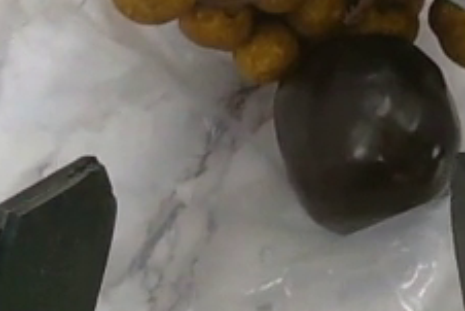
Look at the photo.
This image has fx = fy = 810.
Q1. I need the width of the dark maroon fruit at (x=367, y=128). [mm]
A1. 56 mm

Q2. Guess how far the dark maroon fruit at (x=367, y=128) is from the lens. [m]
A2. 0.241 m

